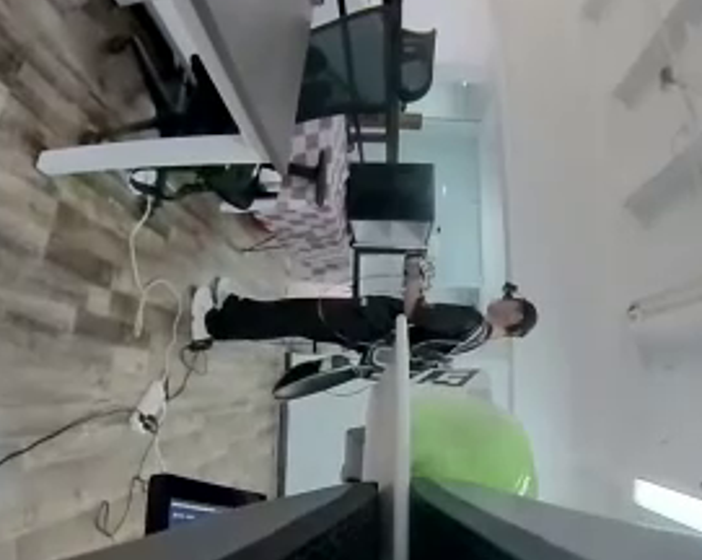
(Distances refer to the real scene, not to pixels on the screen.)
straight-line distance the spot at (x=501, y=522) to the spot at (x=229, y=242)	6.9 feet
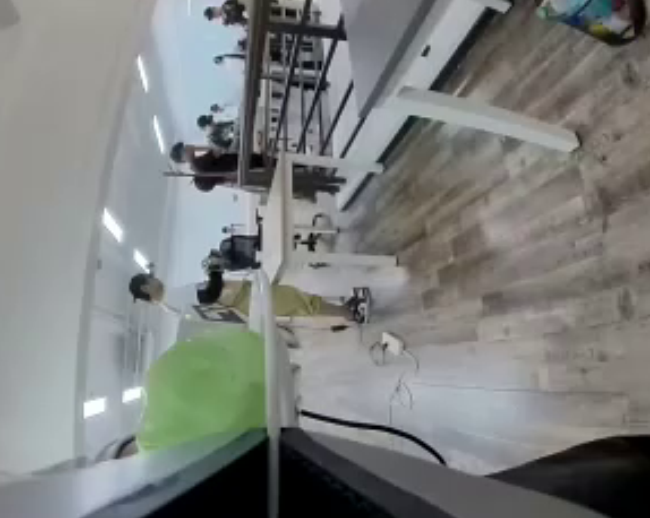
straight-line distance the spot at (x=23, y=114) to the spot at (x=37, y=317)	5.8 feet
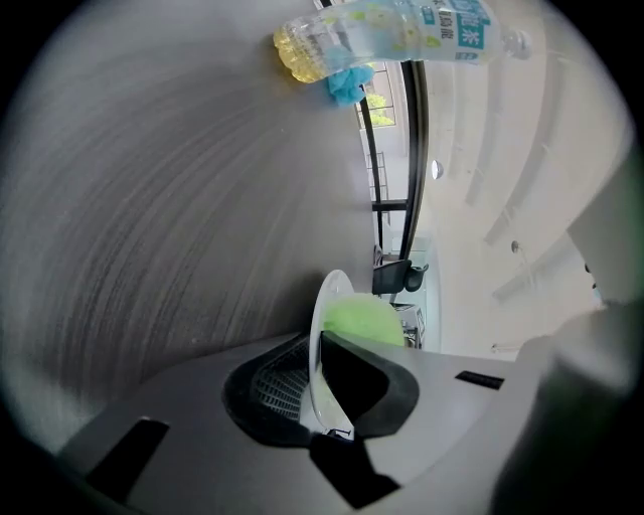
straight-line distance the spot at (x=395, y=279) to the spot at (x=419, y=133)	2.9 feet
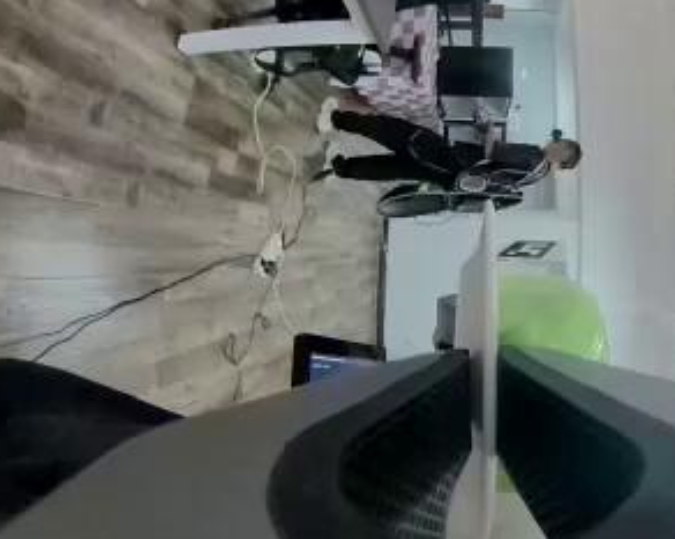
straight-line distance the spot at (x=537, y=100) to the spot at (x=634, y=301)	9.0 feet
